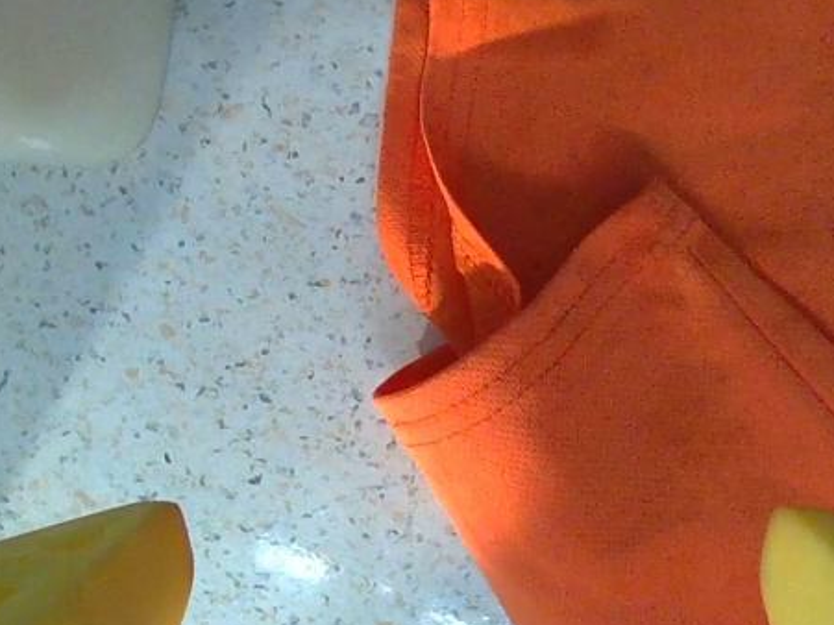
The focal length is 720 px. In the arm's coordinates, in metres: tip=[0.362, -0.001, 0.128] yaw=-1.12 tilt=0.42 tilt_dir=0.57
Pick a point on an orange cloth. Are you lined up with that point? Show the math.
Orange cloth: at (792, 32)
Going straight down, the gripper lands at: (491, 402)
Gap right in the picture ≈ 0.080 m
Gap up in the picture ≈ 0.096 m
Picture right, in the arm's axes = (cos(yaw), sin(yaw)) = (cos(-1.12), sin(-1.12)) = (0.436, -0.900)
Picture up, in the arm's axes = (-sin(yaw), cos(yaw)) = (0.900, 0.436)
Move = gap right × picture right + gap up × picture up = 0.080 × (0.436, -0.900) + 0.096 × (0.900, 0.436) = (0.121, -0.030) m
New position = tip + move = (0.362, -0.001) + (0.121, -0.030) = (0.483, -0.031) m
Length of the move = √(0.121² + (-0.030)²) = 0.125 m
Lined up (within 0.02 m)? 0.125 ≥ 0.02, so no
